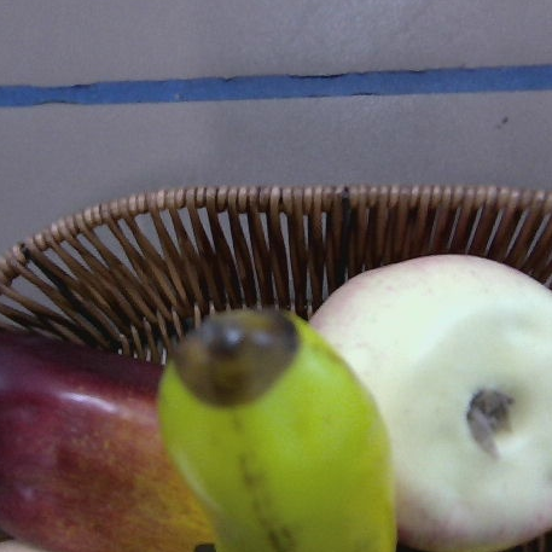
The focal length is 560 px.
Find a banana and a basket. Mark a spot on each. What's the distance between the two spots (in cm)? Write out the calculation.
Banana: pixel (276, 434), depth ≈ 9.3 cm
Basket: pixel (126, 273), depth ≈ 20.1 cm
Difference across the image ≈ 5.5 cm
Depth difference = 20.1 - 9.3 = 10.8 cm
Straight-line distance = √(difference across the image² + depth difference²) = √(5.5² + 10.8²) = 12.1 cm
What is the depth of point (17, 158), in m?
0.244
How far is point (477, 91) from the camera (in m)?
0.215
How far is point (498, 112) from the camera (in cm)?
21.3
